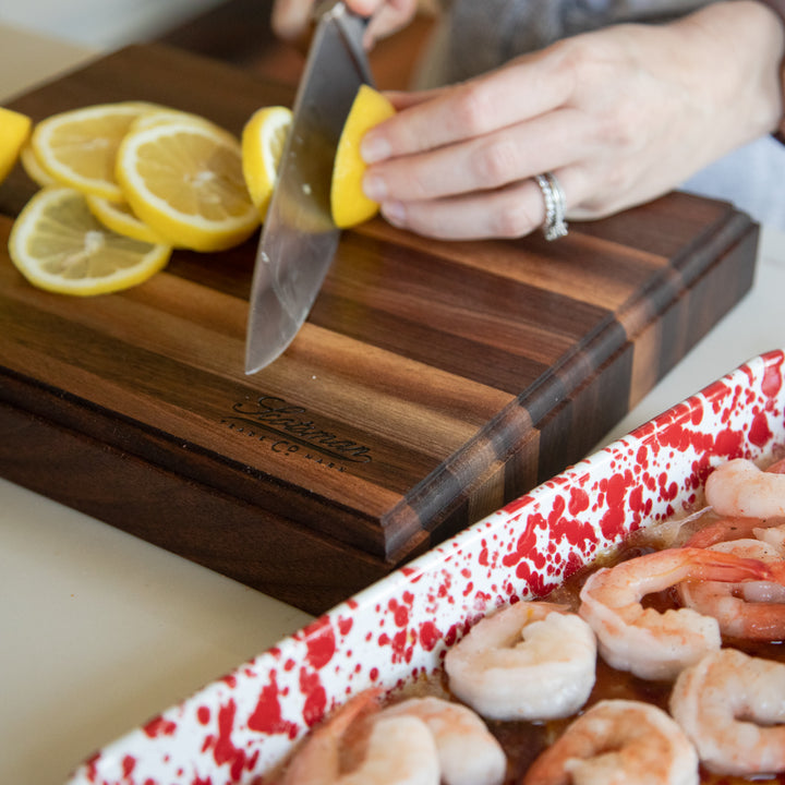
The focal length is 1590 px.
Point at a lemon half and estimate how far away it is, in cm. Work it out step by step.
Position in the image: (352, 160)
Endpoints: (342, 228), (369, 86)
Apparent size = sqrt((369 - 342)**2 + (228 - 86)**2) = 145 px
True size ~ 5.6 cm
Depth = focal length * true size / apparent size = 1590 * 5.6 / 145 = 61.4 cm
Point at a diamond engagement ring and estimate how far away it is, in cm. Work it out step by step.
Position in the image: (553, 206)
Endpoints: (547, 172), (557, 239)
Apparent size = sqrt((557 - 547)**2 + (239 - 172)**2) = 68 px
True size ~ 2.6 cm
Depth = focal length * true size / apparent size = 1590 * 2.6 / 68 = 60.8 cm
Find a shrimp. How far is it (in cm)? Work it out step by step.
Position in the image: (650, 626)
Endpoints: (598, 641), (757, 560)
Apparent size = sqrt((757 - 598)**2 + (641 - 560)**2) = 178 px
True size ~ 5.3 cm
Depth = focal length * true size / apparent size = 1590 * 5.3 / 178 = 47.3 cm
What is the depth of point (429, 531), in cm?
51.0
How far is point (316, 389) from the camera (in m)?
0.55
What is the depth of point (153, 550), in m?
0.54
